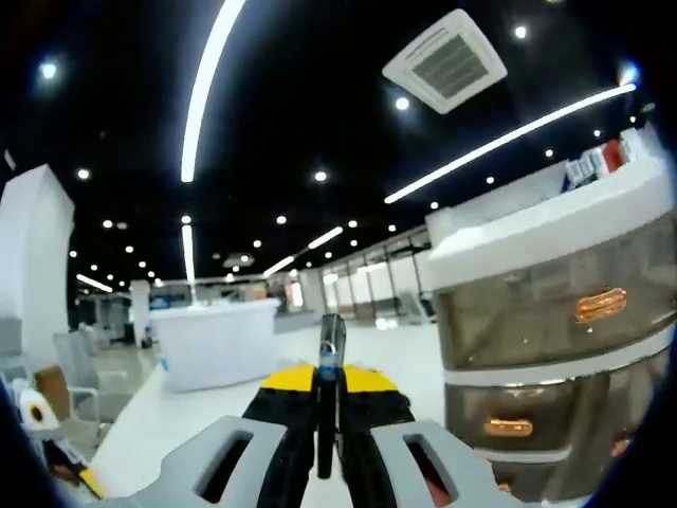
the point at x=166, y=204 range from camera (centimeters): 278
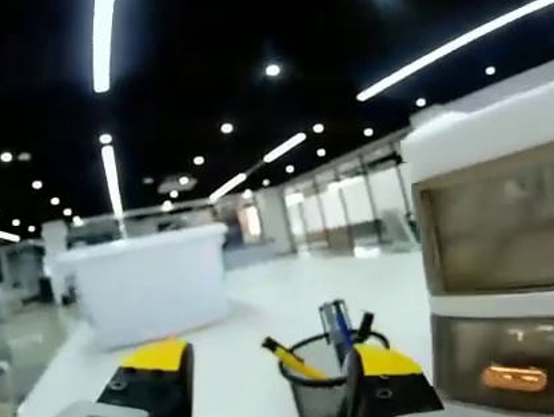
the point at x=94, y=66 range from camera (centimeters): 178
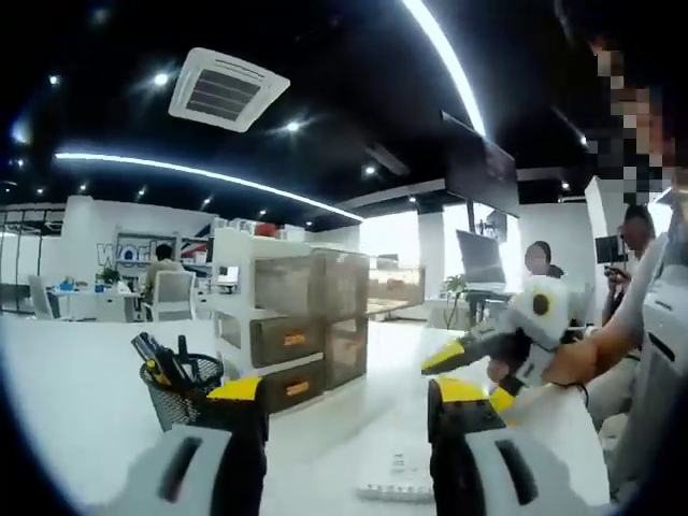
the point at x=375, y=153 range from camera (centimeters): 332
